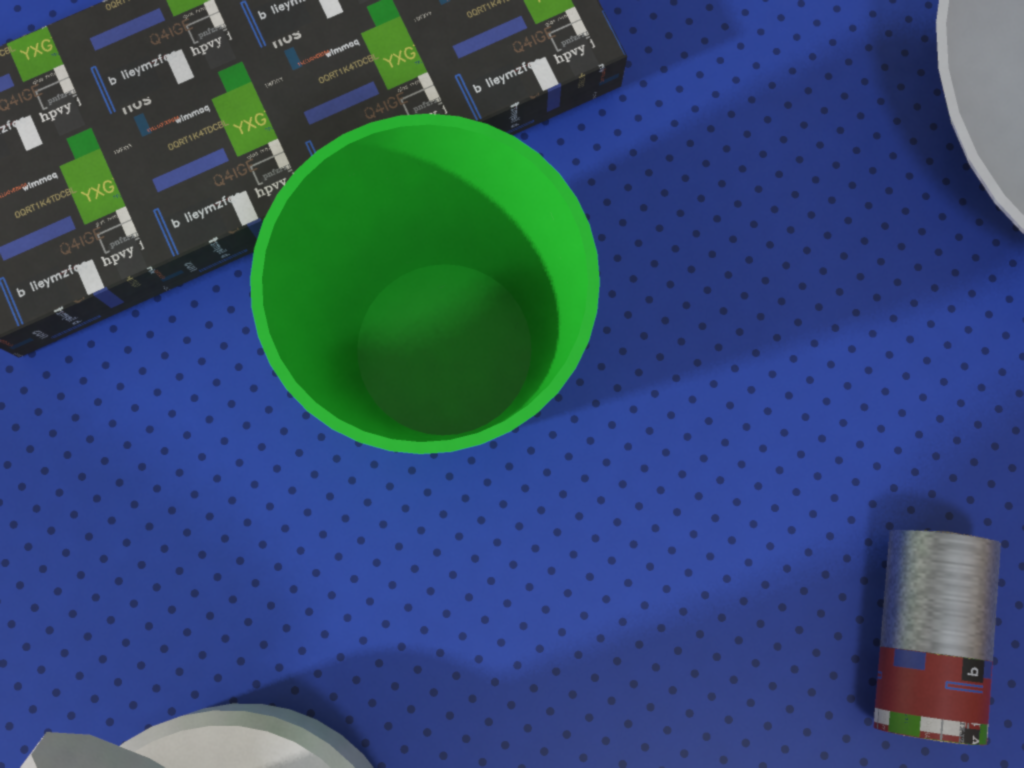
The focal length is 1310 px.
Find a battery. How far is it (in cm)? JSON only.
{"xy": [938, 636], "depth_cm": 38.8}
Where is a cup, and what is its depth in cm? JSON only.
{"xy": [424, 283], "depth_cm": 43.5}
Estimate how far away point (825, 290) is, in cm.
43.8
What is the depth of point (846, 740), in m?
0.414
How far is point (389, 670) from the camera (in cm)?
41.8
